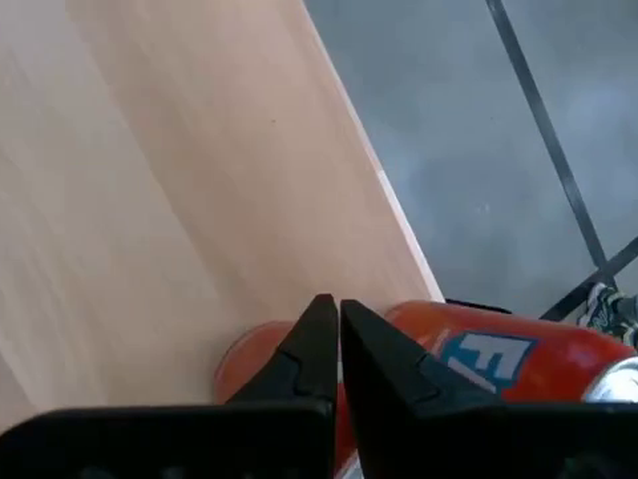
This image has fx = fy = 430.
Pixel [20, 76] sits 17.5 cm from the camera.
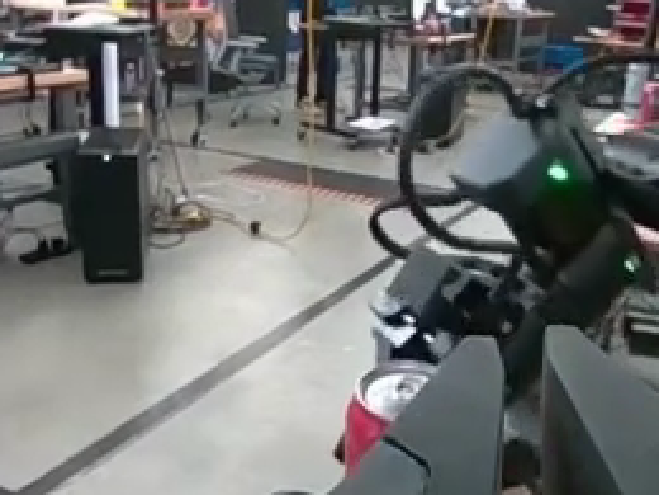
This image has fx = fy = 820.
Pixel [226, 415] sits 264.7 cm from the camera.
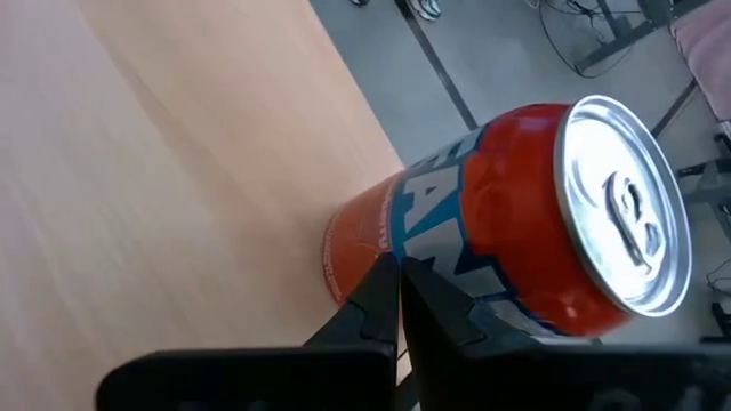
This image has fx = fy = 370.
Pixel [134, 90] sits 15.0 cm from the camera.
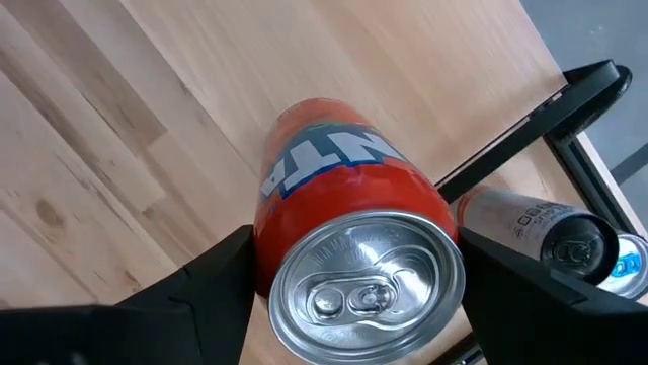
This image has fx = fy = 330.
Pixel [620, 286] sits 23.6 cm from the camera.
